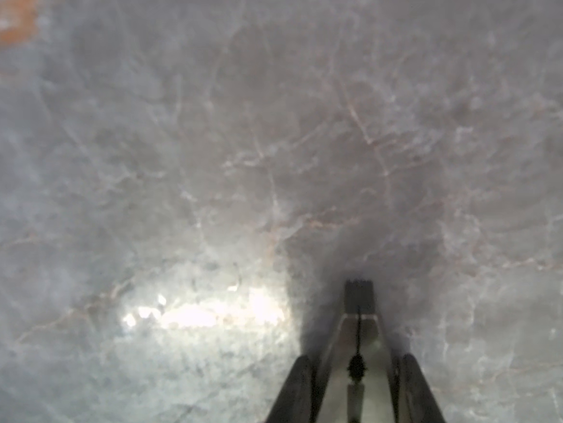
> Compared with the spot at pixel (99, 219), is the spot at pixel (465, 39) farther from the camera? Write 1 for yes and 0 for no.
0
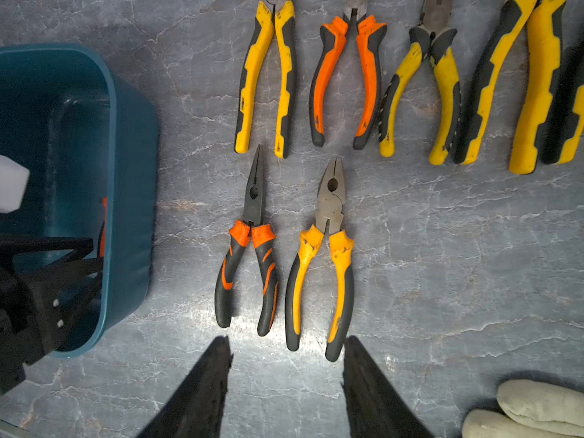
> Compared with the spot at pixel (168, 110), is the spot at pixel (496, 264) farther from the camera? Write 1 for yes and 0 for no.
0
